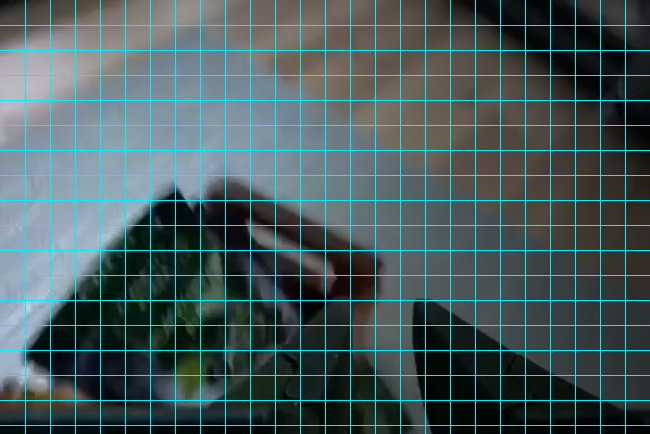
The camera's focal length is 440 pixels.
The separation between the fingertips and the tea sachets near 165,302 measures 0.072 metres.
